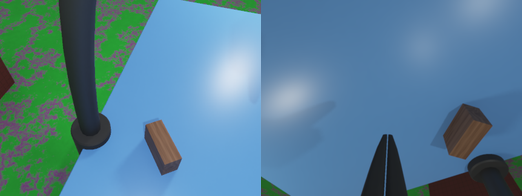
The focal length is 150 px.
From the camera, how far is the spot at 367,149?
=> 40.3 cm
What's the depth of the block at pixel 466,131 in this frame?
=> 27.7 cm
How much distance separates the camera from the spot at 279,167?
=> 47.3 cm
Say which is nearer to the lens: the spot at 268,129 or the spot at 463,14.
=> the spot at 463,14
please estimate depth for the spot at 434,8
=> 23.9 cm
distance from the spot at 402,123 to the block at pixel 466,131?
=> 13.3 cm
Not the pixel distance, the real one: how far is the spot at 279,167 from the spot at 434,8?
=> 59.3 cm
Work out which of the spot at 402,123 and the spot at 444,75 is closer to the camera.
=> the spot at 444,75
